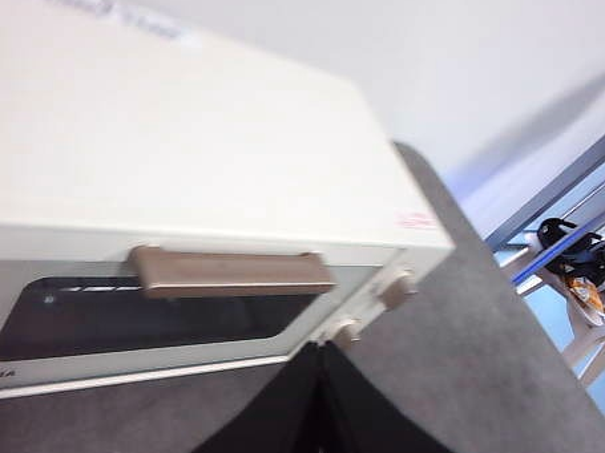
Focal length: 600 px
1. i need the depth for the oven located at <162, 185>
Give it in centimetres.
About 32.7 cm.
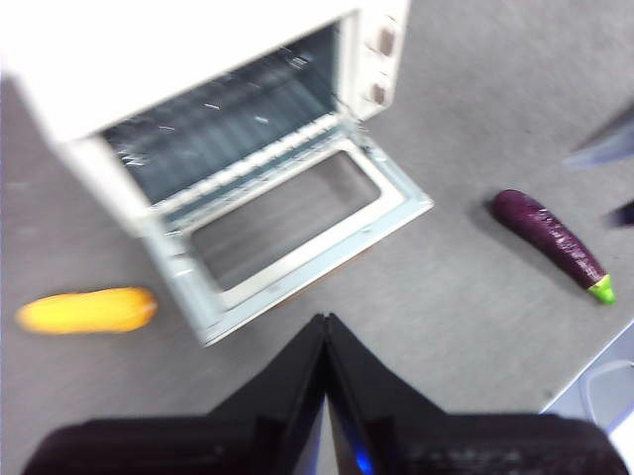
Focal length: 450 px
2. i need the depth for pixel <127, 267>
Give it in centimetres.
About 53.2 cm.
